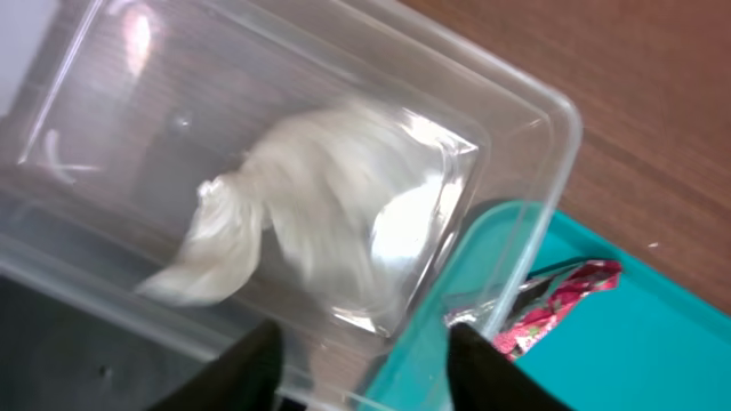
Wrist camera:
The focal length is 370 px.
> so is the teal tray at [635, 353] left of the tool tip or what
No.
> how about the teal tray at [635, 353], up or down from the gripper axis in the gripper cam?
Down.
> Forward distance along the gripper's pointing direction, fingertips to the teal tray at [635, 353]?
0.142 metres.
